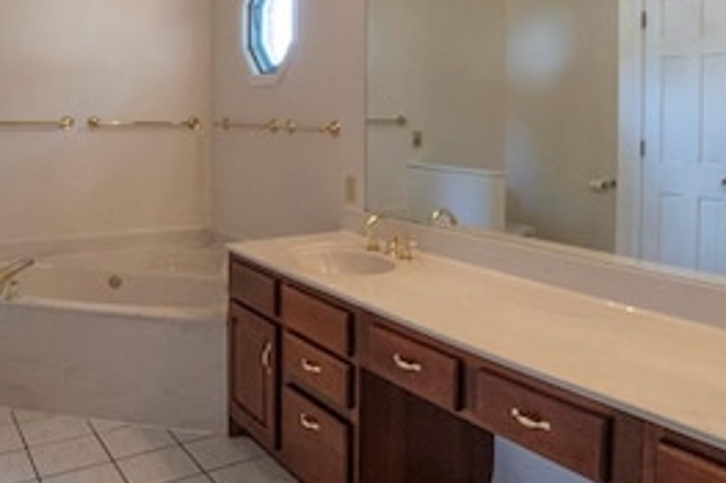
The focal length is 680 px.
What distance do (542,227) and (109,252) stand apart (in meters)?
2.55

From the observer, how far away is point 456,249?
92.6 inches

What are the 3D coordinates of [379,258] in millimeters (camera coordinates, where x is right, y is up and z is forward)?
(60, -36, 2476)

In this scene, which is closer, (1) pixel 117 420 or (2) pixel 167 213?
(1) pixel 117 420

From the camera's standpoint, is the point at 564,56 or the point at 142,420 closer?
the point at 564,56

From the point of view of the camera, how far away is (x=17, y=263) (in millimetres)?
3246

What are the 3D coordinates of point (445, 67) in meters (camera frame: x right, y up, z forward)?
(0.30, 0.64, 2.37)

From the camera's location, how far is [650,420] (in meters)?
1.22

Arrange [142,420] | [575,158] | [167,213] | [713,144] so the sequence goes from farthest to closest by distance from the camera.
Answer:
[167,213]
[142,420]
[575,158]
[713,144]

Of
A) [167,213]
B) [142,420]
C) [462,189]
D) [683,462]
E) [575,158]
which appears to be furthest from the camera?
[167,213]

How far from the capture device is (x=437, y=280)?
2.13 meters

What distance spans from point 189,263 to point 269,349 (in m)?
1.40

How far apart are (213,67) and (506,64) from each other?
7.48ft

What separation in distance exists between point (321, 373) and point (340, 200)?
97 cm

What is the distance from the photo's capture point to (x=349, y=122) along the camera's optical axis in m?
2.82

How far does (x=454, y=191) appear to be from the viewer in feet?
7.83

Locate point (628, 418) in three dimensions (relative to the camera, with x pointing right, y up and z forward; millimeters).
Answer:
(469, -297, 1273)

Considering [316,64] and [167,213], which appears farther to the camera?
[167,213]

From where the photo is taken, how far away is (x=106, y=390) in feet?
9.50

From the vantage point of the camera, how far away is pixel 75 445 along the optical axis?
2713 millimetres

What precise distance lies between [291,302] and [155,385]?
936mm

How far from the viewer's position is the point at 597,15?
179cm

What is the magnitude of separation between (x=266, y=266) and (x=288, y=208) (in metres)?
0.98
